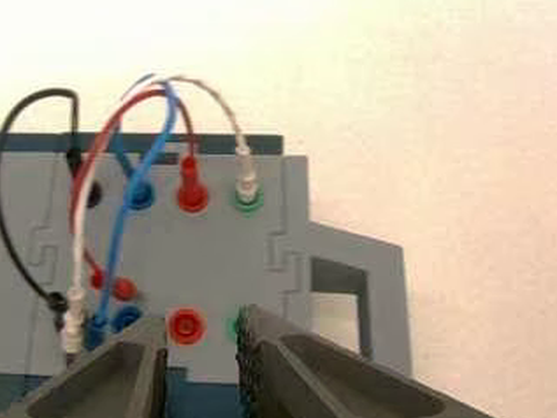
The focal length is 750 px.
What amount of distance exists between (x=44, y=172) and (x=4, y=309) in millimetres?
64

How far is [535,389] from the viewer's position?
0.379 meters

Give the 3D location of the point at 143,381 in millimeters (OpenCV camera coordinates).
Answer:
(-18, 23, 99)

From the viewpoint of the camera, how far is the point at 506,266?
1.329 ft

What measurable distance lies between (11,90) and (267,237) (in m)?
0.203

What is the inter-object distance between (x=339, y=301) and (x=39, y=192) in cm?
14.1

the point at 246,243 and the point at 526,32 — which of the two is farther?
the point at 526,32

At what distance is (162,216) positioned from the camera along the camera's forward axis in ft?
1.021

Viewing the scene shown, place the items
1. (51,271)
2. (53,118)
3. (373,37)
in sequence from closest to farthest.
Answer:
(51,271)
(53,118)
(373,37)

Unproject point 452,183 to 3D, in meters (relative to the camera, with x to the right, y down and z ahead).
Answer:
(0.090, -0.014, 0.422)

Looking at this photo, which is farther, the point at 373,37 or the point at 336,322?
the point at 373,37

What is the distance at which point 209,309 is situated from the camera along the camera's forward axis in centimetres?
29.6

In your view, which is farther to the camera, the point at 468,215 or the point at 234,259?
the point at 468,215

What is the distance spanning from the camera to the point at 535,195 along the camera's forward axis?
0.423 meters

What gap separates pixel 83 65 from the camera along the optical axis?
1.420 feet

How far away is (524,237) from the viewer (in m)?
0.412

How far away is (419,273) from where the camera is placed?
399mm

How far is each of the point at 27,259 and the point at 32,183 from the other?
36 millimetres

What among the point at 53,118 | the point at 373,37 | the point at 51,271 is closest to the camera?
the point at 51,271

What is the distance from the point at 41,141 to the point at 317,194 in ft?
0.509

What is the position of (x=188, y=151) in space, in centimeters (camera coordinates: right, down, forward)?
(-4.0, -2.5, 32.1)

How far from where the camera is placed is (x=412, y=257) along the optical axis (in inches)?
15.82

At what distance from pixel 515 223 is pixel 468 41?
11.7 cm
